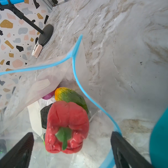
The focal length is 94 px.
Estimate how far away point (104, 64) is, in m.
0.23
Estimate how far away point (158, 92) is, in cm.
14.9
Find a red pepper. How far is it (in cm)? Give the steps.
Location: (66, 124)
Endpoints: (46, 125), (88, 131)
Span in the image = sqrt((88 - 46)^2 + (131 - 125)^2) = 42 px
Real span: about 5.5 cm
Distance = focal length * real span / span in the image = 94 * 5.5 / 42 = 12.3 cm
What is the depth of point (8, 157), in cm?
6.3
